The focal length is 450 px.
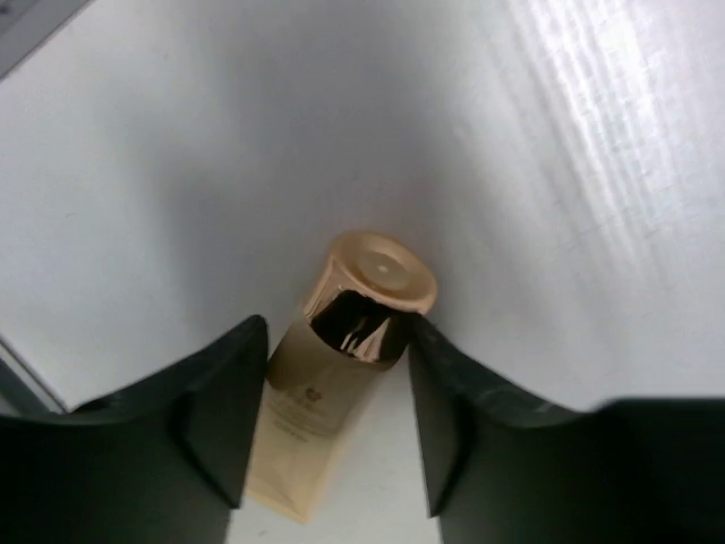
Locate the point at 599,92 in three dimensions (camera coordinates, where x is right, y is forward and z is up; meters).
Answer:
(0.060, 0.108, 0.045)

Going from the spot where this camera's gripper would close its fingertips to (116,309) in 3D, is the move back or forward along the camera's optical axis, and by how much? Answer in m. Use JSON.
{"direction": "forward", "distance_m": 0.021}

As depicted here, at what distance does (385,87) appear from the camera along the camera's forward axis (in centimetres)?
11.7

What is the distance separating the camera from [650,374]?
0.140 metres

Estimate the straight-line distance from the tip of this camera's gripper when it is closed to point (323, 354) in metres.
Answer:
0.024

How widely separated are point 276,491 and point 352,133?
0.397 feet

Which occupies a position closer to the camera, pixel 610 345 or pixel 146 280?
pixel 610 345

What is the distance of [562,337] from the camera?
5.50 inches

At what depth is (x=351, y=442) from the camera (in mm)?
179

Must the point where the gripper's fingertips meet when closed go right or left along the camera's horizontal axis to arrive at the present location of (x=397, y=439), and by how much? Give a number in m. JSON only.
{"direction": "right", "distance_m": 0.022}

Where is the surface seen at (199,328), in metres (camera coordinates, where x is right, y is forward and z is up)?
(-0.058, 0.166, -0.019)

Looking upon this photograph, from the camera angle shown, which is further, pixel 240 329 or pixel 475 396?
pixel 240 329

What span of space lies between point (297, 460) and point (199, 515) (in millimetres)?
63

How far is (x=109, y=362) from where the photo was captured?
184 millimetres

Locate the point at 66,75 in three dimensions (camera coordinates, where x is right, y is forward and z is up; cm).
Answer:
(-8.6, 13.2, 6.0)

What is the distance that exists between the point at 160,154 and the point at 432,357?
0.103 metres

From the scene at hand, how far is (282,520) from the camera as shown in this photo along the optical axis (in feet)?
0.690

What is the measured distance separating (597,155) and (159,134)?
125 mm

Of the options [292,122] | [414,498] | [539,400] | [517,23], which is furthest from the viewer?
[414,498]

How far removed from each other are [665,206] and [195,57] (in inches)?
5.26

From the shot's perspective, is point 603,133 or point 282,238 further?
point 282,238

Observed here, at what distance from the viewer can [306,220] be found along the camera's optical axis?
13.9 cm

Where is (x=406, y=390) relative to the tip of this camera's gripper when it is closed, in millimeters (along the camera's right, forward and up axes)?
(24, 12, -25)

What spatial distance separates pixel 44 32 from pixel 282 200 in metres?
0.084

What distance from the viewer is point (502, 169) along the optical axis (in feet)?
0.395

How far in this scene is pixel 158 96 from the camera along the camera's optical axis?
5.10 inches

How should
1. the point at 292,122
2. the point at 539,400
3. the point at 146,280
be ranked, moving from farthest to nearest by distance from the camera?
1. the point at 146,280
2. the point at 292,122
3. the point at 539,400
